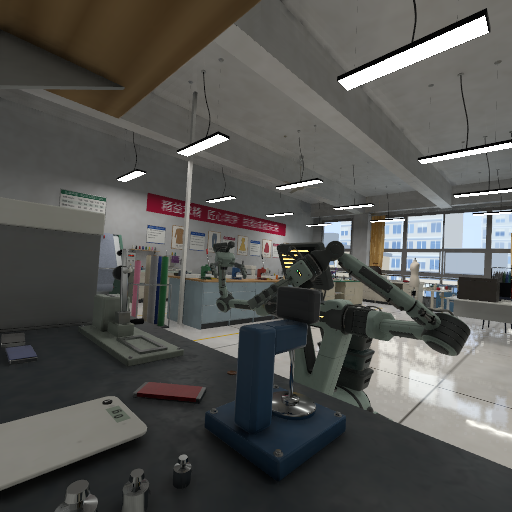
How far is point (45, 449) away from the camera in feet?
1.389

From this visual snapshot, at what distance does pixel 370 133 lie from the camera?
5372 mm

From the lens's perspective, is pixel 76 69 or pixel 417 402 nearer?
pixel 76 69

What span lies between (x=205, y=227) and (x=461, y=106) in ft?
24.124

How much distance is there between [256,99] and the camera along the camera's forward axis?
5608 millimetres

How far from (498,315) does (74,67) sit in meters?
7.371

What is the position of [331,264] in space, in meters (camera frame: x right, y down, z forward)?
(9.737, 1.096, 37.289)

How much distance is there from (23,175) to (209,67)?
190.55 inches

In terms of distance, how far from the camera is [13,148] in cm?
625.3

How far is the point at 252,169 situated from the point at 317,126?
1913 millimetres

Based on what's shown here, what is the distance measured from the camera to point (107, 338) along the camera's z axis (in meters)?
1.010

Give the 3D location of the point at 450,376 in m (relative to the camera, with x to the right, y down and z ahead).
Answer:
(2.286, 1.416, 3.399)

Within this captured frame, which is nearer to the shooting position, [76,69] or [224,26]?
[224,26]

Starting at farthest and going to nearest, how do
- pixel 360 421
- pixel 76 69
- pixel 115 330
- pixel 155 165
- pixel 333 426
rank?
pixel 155 165, pixel 115 330, pixel 360 421, pixel 333 426, pixel 76 69

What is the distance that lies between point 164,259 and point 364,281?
4633 mm

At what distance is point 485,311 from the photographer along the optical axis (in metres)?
5.779

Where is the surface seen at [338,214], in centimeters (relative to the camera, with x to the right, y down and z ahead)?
(377.9, -190.1, 1324.5)

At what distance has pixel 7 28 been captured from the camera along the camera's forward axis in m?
0.306

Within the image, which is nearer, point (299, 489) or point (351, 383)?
point (299, 489)

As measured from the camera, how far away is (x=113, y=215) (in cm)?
773.4

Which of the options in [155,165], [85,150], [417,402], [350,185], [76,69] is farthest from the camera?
[350,185]

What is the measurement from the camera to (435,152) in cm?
752.8

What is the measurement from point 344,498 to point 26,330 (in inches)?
49.31
